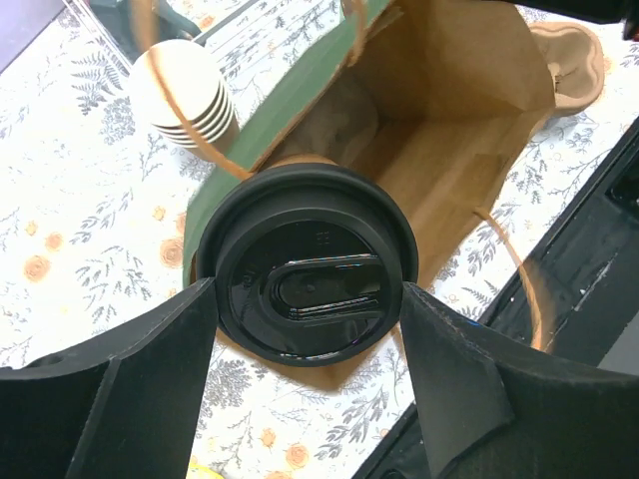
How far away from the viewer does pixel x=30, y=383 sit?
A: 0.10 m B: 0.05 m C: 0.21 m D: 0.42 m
B: 0.05 m
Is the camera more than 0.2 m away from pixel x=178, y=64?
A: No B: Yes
B: Yes
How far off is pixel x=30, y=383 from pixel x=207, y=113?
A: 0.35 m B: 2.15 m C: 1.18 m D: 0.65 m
A: 0.35 m
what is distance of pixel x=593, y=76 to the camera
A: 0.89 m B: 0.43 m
B: 0.43 m
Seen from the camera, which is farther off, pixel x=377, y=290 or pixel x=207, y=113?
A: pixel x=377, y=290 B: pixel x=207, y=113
B: pixel x=207, y=113
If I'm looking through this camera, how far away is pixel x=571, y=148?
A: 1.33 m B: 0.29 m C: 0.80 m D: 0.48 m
D: 0.48 m
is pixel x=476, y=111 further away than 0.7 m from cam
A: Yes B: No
B: No
